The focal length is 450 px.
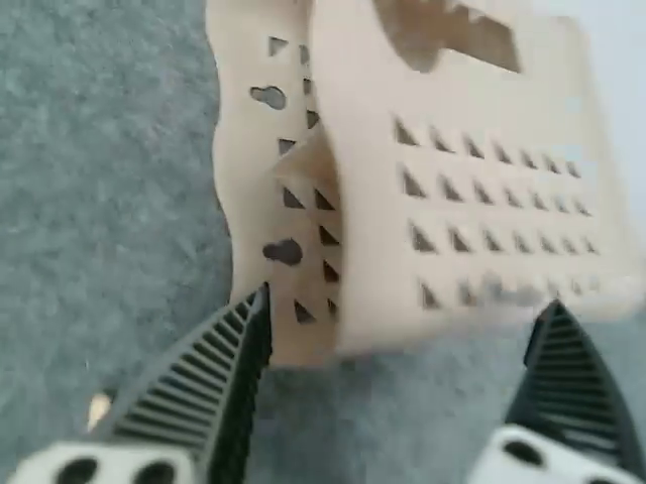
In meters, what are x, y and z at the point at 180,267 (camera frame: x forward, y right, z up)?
(0.168, -0.052, -0.009)

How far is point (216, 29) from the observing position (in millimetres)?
188

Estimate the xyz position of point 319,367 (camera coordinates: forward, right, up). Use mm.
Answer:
(191, 0, -52)

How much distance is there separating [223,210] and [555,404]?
0.131m

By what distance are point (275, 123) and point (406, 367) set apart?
0.409ft

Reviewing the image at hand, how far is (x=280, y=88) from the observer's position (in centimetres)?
20.0

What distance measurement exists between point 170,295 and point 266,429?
0.206 ft

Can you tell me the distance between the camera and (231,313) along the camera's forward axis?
11.4cm

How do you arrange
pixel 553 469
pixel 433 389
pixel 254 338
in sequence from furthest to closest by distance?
1. pixel 433 389
2. pixel 254 338
3. pixel 553 469

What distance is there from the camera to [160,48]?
0.175 metres

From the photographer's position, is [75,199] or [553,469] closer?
[553,469]

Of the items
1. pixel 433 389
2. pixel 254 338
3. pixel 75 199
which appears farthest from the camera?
pixel 433 389

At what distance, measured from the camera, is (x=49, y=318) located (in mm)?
146

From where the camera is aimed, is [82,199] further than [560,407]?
Yes

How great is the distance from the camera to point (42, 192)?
0.495 ft

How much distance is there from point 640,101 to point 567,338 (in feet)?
0.844

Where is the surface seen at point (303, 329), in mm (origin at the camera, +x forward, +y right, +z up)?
(182, -7, -34)

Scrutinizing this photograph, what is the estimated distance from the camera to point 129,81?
168mm

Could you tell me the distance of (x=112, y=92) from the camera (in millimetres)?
165

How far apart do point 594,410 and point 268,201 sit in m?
0.135

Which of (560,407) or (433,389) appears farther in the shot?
(433,389)

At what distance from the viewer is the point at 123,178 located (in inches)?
6.39

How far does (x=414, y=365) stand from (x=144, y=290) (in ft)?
0.409
